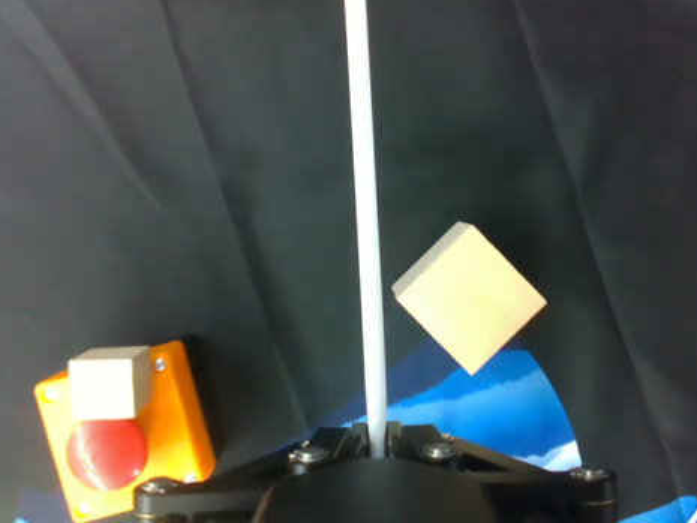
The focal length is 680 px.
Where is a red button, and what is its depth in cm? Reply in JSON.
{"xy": [108, 441], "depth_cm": 33.7}
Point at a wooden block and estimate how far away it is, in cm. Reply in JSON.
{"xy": [465, 292], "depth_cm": 36.9}
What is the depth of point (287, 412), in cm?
42.5
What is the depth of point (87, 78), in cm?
40.7
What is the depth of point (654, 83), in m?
0.424
